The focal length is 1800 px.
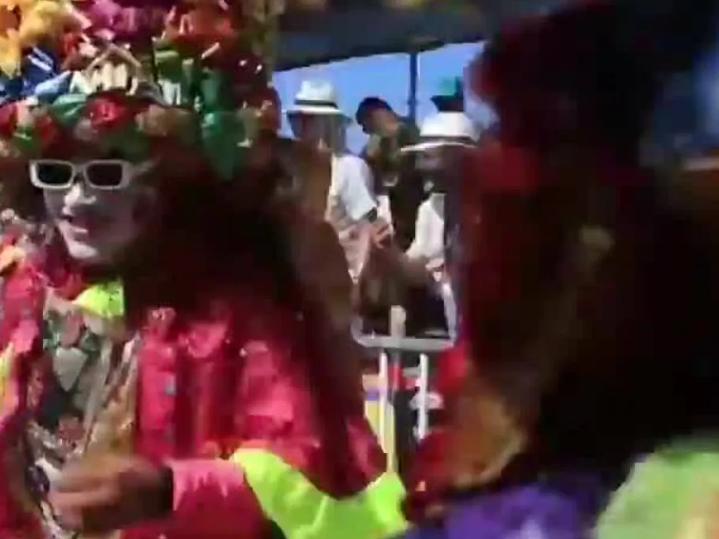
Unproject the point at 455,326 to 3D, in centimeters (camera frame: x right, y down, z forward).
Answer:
(8, 5, 147)

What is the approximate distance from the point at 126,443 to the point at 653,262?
4.36 ft

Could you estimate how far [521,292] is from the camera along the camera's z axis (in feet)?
4.49

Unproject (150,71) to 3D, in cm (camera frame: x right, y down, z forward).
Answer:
(-31, -29, 266)

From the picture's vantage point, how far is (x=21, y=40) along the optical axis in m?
2.70

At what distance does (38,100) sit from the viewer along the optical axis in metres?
2.68

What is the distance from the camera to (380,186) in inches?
240

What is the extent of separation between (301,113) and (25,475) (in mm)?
1495

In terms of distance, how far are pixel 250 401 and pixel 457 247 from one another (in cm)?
108

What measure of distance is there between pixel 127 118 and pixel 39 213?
438mm

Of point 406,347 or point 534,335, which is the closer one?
point 534,335

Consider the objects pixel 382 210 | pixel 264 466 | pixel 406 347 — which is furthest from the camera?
pixel 382 210

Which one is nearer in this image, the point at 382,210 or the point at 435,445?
the point at 435,445

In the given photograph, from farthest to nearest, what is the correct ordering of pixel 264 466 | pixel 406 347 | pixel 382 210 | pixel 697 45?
pixel 382 210 > pixel 406 347 > pixel 264 466 > pixel 697 45

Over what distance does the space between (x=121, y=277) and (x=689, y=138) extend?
1667 millimetres

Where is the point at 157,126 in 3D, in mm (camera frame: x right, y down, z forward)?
(-296, -211, 2632)

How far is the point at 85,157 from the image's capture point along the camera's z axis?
2666 mm

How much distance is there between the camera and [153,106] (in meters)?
2.64

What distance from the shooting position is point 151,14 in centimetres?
265

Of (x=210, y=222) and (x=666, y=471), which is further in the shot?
(x=210, y=222)

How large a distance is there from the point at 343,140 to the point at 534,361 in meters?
4.75

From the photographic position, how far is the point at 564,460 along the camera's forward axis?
1398mm

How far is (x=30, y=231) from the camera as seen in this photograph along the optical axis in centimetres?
346
